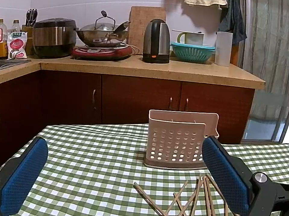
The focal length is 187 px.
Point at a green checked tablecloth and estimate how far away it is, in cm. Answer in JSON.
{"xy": [89, 193], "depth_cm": 36.3}
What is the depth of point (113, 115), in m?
0.91
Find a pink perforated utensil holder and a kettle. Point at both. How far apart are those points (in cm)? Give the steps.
Pink perforated utensil holder: pixel (178, 144), depth: about 42.9 cm
Kettle: pixel (156, 41), depth: about 91.3 cm
Difference in the image plane: about 37.0 cm
Depth difference = 91.3 - 42.9 = 48.4 cm
Distance = sqrt(difference in the image plane^2 + depth difference^2) = sqrt(37.0^2 + 48.4^2) = 60.9 cm
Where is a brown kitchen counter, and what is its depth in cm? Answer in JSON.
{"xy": [155, 70], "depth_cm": 78.9}
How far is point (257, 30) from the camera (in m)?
1.32
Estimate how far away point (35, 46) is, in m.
1.01
